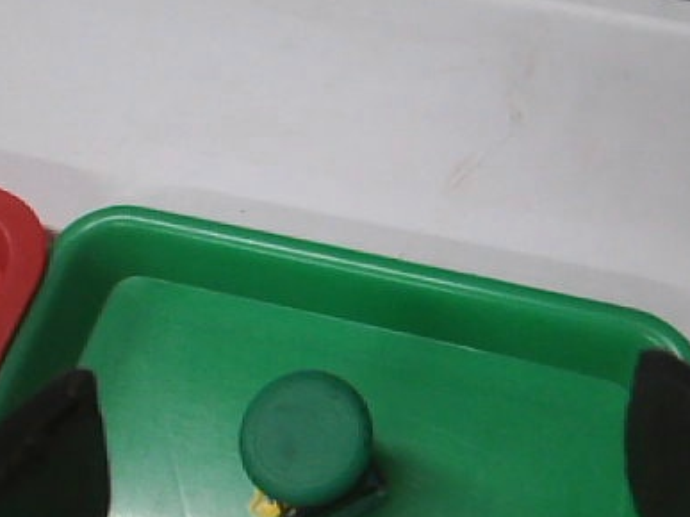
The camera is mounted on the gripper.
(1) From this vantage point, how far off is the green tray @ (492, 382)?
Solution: The camera is 33 centimeters from the green tray @ (492, 382).
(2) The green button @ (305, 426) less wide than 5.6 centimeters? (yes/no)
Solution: yes
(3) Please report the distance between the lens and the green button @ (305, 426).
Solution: I'd say 24 centimeters.
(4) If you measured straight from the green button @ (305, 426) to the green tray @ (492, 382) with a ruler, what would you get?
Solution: They're about 10 centimeters apart.
